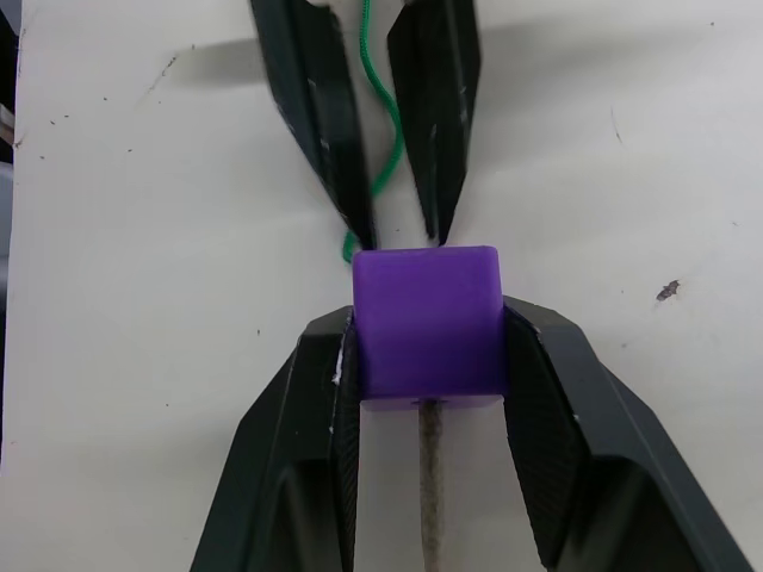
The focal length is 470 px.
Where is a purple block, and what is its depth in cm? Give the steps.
Pixel: (428, 337)
Opposite edges: (425, 248), (434, 398)
Size in the image = √((434 − 425)² + (398 − 248)²) = 150 px
Physical size ≈ 2.8 cm
Depth = focal length × physical size ÷ size in the image = 470 × 2.8 ÷ 150 = 8.8 cm
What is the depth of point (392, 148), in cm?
12.5
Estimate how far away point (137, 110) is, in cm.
13.4
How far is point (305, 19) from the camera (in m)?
0.100
